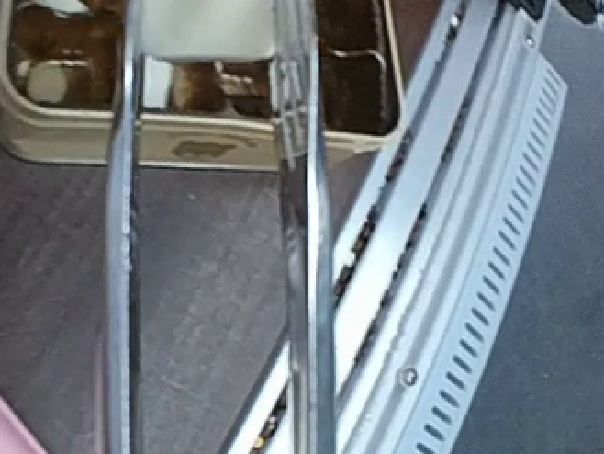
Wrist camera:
how far away is the point at (257, 182) from the camera in this shot
I need it in millimetres. A rough figure will do. Leave out the unit.

305

Which is closer: the point at (393, 285), the point at (85, 432)?

point at (85, 432)

Which one is deeper in the image, the point at (559, 407) or the point at (0, 111)?

point at (559, 407)

Find the distance between the point at (72, 287) and the camera. I need it in millimetres. A rough figure will do. Leave out the unit.

251

How far away from the viewer does the point at (252, 385) sit in millimetres? A rough figure will do. Leave out the unit.

286

The point at (85, 432) and the point at (252, 385): distance in millimetres? A rough figure will do. Leave out the unit.

83

